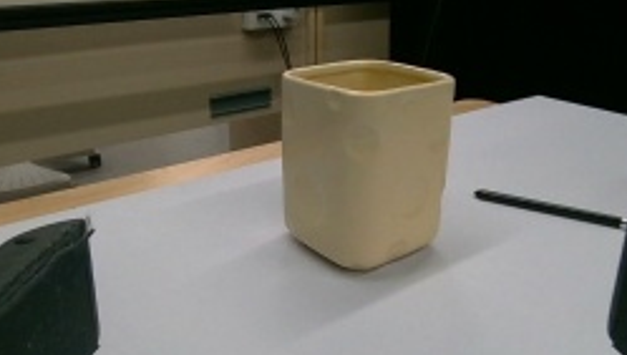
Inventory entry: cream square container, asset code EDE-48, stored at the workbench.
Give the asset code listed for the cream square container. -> EDE-48
Who's closer to the camera, the surface at x=414, y=346 or the surface at x=162, y=51? Tell me briefly. -> the surface at x=414, y=346
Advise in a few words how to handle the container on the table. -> Grip its sides gently and keep it upright.
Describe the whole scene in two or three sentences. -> A cream-colored, open-topped container with rounded corners stands on a white surface with a wooden edge showing behind it. Dark gripper parts show at the left and right edges, and a thin black rod lies on the right. In the background are a beige panel with an outlet and cable, and a dark area at the upper right.
Depth reading at the cup @ x=366, y=162? No need to be exact. Tell me briefly. -> Depth: 29 centimeters.
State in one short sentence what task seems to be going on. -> The gripper seems to be approaching a cream-colored container, perhaps to pick it up.
Judging by depth only, is the surface at x=550, y=303 nearer to the viewer than the surface at x=600, y=177? Return a boolean. -> True
